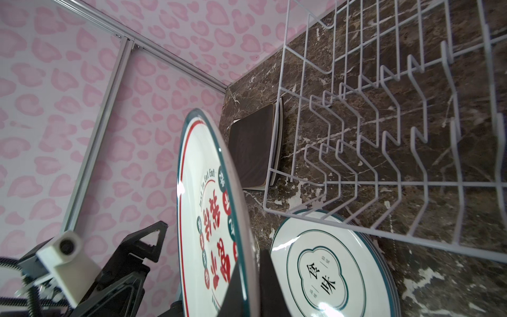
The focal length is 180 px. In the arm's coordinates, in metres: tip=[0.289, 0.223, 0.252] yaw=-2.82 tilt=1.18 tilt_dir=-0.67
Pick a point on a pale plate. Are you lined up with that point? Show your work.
Pale plate: at (335, 279)
Going straight down, the gripper lands at: (397, 249)
Error right in the picture ≈ -0.083 m
Error up in the picture ≈ -0.038 m
Picture right, in the arm's axes = (cos(yaw), sin(yaw)) = (cos(-2.82), sin(-2.82)) = (-0.949, -0.316)
Picture up, in the arm's axes = (-sin(yaw), cos(yaw)) = (0.316, -0.949)
Move = error right × picture right + error up × picture up = -0.083 × (-0.949, -0.316) + (-0.038) × (0.316, -0.949) = (0.067, 0.062) m
Goal = tip + move = (0.289, 0.223) + (0.067, 0.062) = (0.356, 0.285) m
Length of the move = √(0.067² + 0.062²) = 0.091 m
Lined up (within 0.02 m)? 0.091 ≥ 0.02, so no
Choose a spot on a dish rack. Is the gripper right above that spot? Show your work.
Dish rack: at (331, 102)
Going straight down, the gripper lands at: (397, 249)
Error right in the picture ≈ -0.034 m
Error up in the picture ≈ 0.240 m
Picture right, in the arm's axes = (cos(yaw), sin(yaw)) = (cos(-2.82), sin(-2.82)) = (-0.949, -0.316)
Picture up, in the arm's axes = (-sin(yaw), cos(yaw)) = (0.316, -0.949)
Move = error right × picture right + error up × picture up = -0.034 × (-0.949, -0.316) + 0.240 × (0.316, -0.949) = (0.108, -0.217) m
Goal = tip + move = (0.289, 0.223) + (0.108, -0.217) = (0.397, 0.006) m
Length of the move = √(0.108² + (-0.217)²) = 0.242 m
Lined up (within 0.02 m)? 0.242 ≥ 0.02, so no
